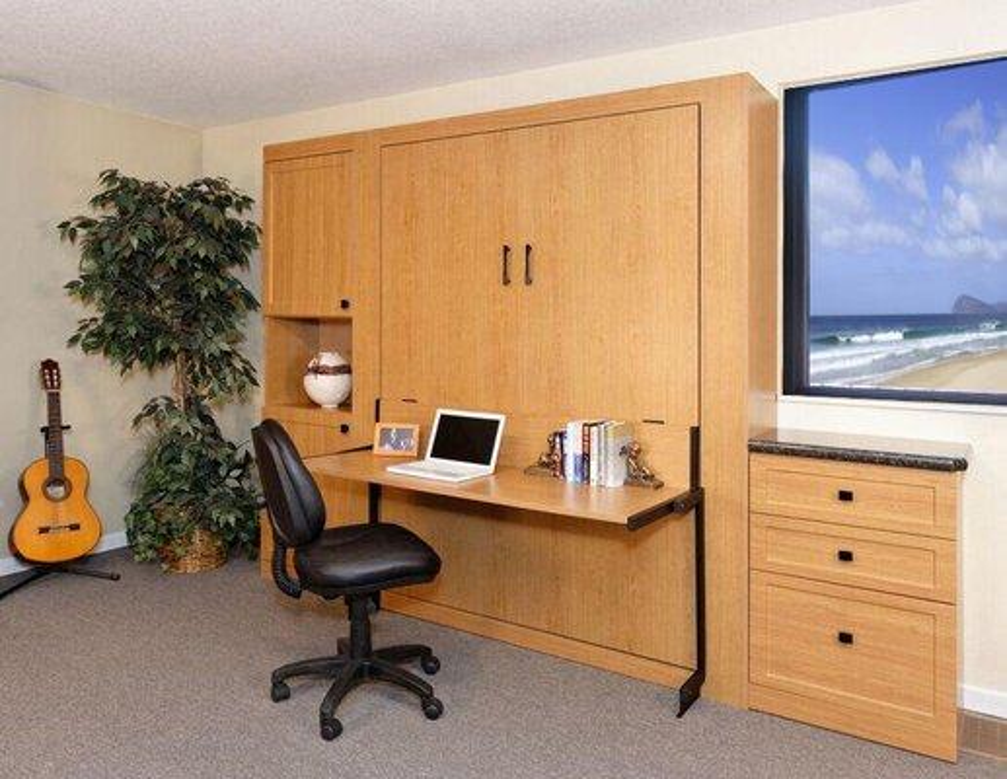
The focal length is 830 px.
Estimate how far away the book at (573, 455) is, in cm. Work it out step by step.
Edge pixels: (574, 420), (571, 483)
Real size ≈ 22.6 cm
Size in the image = sqrt((574 - 571)^2 + (483 - 420)^2) = 63 px
Distance = focal length * real size / size in the image = 830 * 22.6 / 63 = 297.7 cm
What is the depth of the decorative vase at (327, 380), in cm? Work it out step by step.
Edge pixels: (328, 350), (328, 409)
Real size ≈ 28.0 cm
Size in the image = 409 - 350 = 59 px
Distance = focal length * real size / size in the image = 830 * 28.0 / 59 = 393.9 cm
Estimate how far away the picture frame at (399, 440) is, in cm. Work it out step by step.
Edge pixels: (373, 439), (419, 439)
Real size ≈ 19.4 cm
Size in the image = 419 - 373 = 46 px
Distance = focal length * real size / size in the image = 830 * 19.4 / 46 = 350.0 cm
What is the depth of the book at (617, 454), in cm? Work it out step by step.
Edge pixels: (618, 421), (616, 487)
Real size ≈ 23.0 cm
Size in the image = sqrt((618 - 616)^2 + (487 - 421)^2) = 66 px
Distance = focal length * real size / size in the image = 830 * 23.0 / 66 = 289.2 cm
